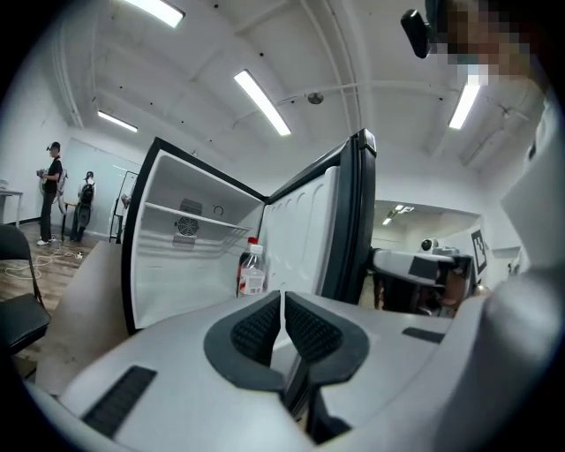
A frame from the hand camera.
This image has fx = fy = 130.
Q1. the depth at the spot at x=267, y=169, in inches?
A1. 156 in

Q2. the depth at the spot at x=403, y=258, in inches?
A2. 4 in

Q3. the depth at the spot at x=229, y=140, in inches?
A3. 150 in

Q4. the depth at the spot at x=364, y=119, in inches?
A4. 76 in

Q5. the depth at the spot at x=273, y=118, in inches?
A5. 70 in

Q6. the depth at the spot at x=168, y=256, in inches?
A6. 16 in

